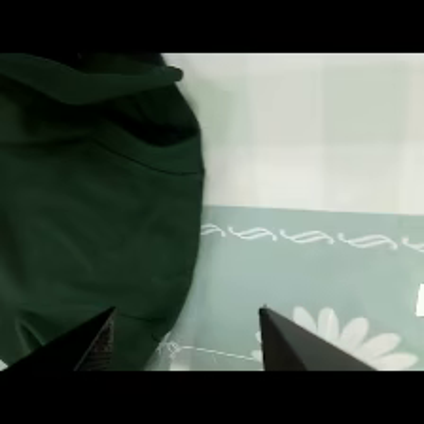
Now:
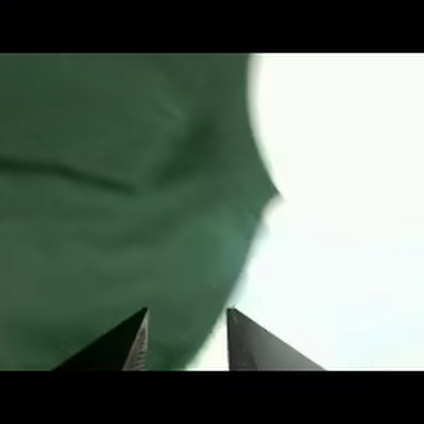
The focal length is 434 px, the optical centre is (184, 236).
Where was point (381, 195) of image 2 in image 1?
out of view
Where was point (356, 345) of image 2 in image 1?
out of view
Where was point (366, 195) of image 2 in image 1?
out of view
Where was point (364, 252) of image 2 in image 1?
out of view
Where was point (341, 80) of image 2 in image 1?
out of view
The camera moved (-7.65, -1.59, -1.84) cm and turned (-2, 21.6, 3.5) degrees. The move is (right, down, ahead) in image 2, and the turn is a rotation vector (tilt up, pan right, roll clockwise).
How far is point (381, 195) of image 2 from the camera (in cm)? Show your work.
In image 1: out of view, so can't triangulate
Depth ≈ 27.8 cm
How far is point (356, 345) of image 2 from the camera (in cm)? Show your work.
In image 1: out of view, so can't triangulate
Depth ≈ 35.7 cm
